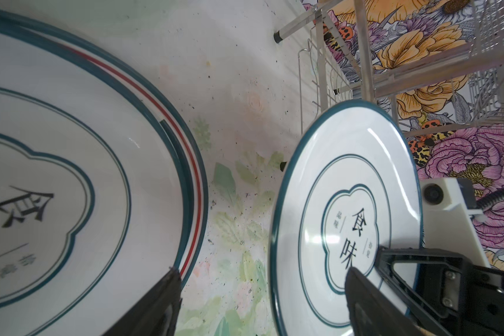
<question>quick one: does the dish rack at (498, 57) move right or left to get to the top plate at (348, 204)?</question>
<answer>left</answer>
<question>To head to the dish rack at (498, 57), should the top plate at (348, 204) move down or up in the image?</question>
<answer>up</answer>
